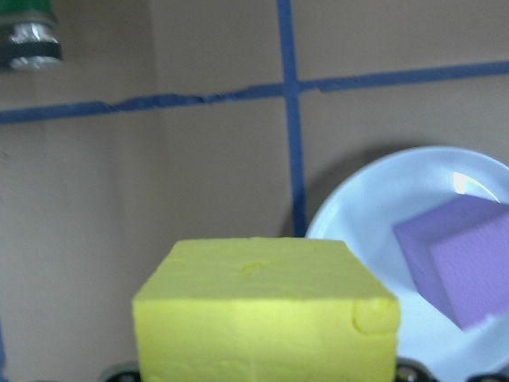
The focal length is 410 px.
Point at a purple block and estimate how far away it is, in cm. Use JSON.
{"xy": [456, 246], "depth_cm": 25.4}
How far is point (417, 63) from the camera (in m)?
0.295
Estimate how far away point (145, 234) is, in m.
0.312
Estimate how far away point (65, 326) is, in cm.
32.2
